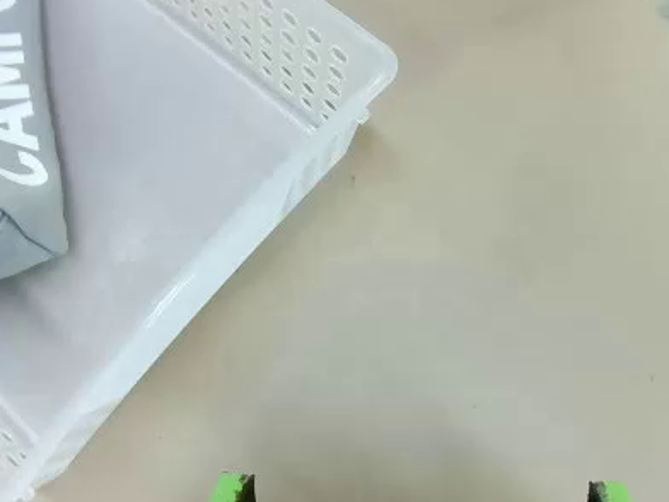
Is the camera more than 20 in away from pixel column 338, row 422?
Nope
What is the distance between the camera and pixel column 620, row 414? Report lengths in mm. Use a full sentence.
The range from the camera to pixel column 620, row 414 is 253 mm.
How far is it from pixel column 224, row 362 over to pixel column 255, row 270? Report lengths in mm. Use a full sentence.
The distance of pixel column 224, row 362 from pixel column 255, row 270 is about 41 mm.
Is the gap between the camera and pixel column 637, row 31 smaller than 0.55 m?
Yep
